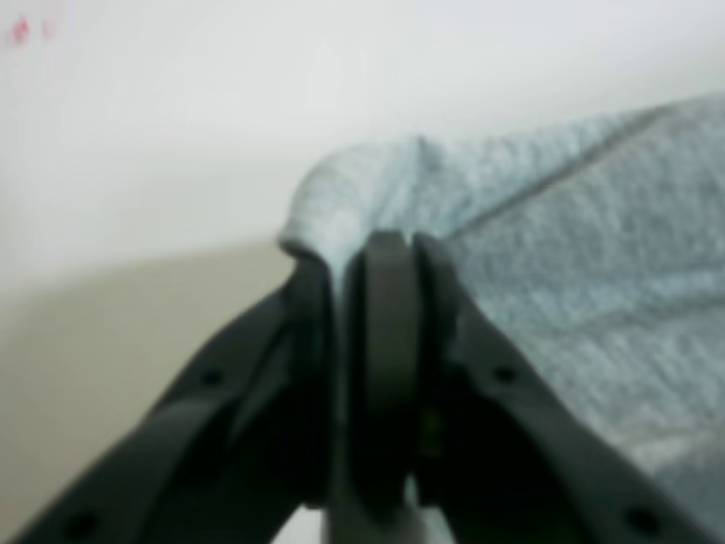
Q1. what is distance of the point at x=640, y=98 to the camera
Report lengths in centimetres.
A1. 19.9 cm

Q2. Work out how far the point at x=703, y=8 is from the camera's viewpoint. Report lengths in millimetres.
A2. 203 mm

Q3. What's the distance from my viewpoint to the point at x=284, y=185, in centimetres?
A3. 21.0 cm

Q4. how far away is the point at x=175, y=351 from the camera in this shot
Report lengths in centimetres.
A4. 20.5 cm

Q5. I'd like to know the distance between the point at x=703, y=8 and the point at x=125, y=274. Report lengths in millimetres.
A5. 203 mm

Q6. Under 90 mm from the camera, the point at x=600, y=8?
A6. No

